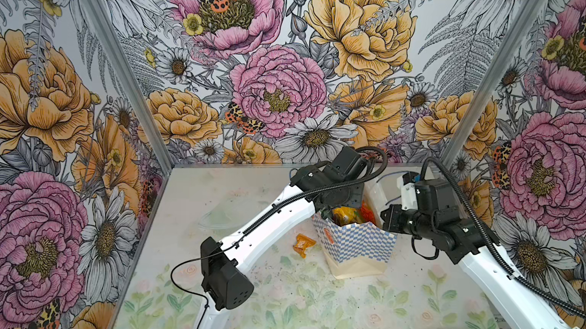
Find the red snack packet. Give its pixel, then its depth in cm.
(367, 213), 91.8 cm
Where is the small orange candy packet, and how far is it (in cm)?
(303, 242), 97.9 cm
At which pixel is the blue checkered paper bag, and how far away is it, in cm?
(358, 250), 83.1 cm
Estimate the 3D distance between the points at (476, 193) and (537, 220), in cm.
27.7
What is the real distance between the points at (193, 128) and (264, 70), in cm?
37.4
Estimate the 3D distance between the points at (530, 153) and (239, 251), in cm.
87.2
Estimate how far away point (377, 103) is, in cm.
105.1
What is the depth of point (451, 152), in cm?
120.7
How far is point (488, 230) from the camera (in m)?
0.508
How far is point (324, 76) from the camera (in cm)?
97.1
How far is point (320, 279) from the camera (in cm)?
91.9
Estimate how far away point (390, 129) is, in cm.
114.1
